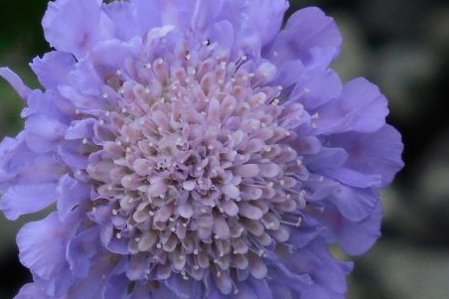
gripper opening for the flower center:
1 inch.
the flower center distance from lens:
8 inches.
